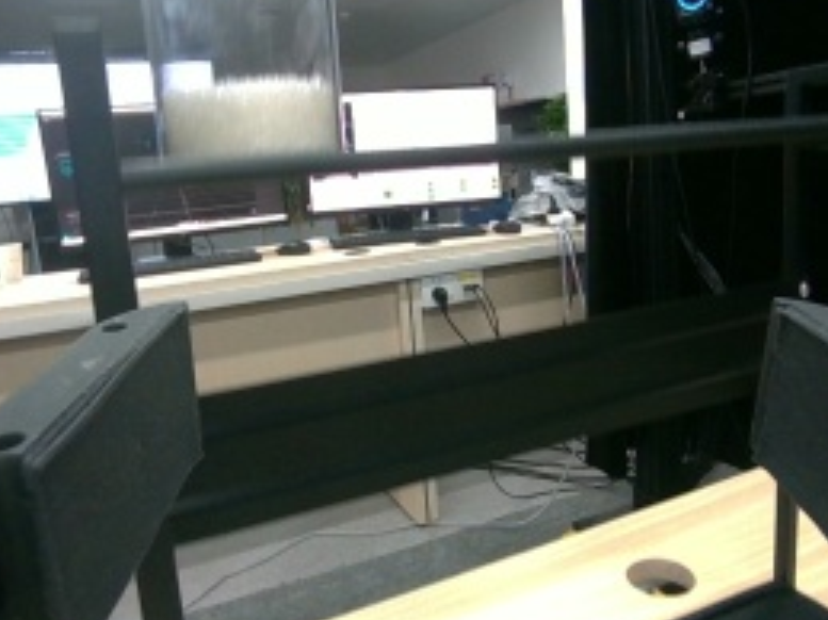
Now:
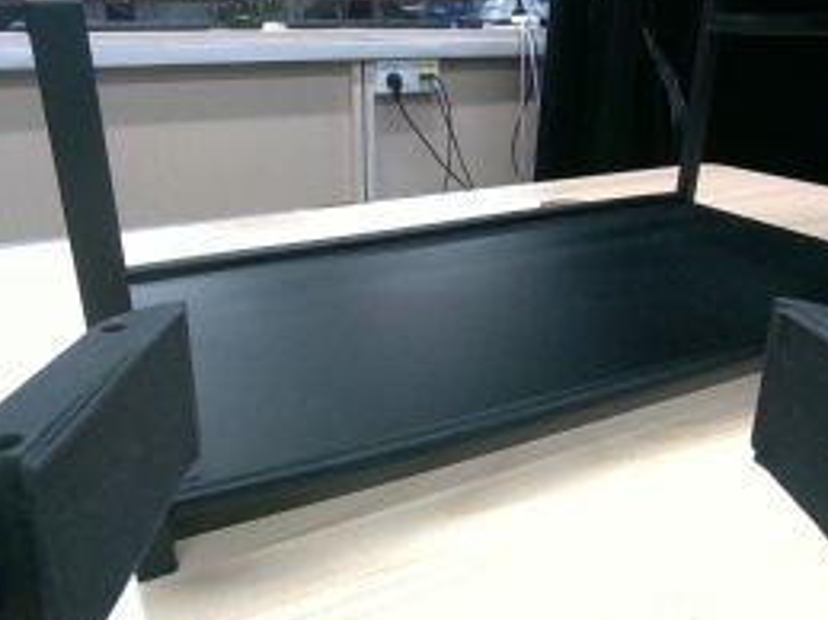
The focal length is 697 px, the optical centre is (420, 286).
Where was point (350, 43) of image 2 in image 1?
[394, 265]
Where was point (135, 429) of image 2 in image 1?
on the gripper
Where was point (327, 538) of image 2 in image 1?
out of view
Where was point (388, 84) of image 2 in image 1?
[434, 298]
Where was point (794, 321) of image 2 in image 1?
on the gripper
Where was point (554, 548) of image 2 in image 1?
out of view
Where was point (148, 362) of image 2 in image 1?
on the gripper
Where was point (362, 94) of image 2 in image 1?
[410, 309]
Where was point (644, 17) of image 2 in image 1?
[680, 223]
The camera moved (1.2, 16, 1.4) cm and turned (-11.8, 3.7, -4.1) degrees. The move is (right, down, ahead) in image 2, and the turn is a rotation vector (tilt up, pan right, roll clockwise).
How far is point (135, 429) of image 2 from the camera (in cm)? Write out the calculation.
Match in image 1: it moves with the camera, so can't triangulate
Depth by eye ≈ 8.3 cm
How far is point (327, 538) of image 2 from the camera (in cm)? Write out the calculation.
Match in image 1: out of view, so can't triangulate
Depth by eye ≈ 21.8 cm
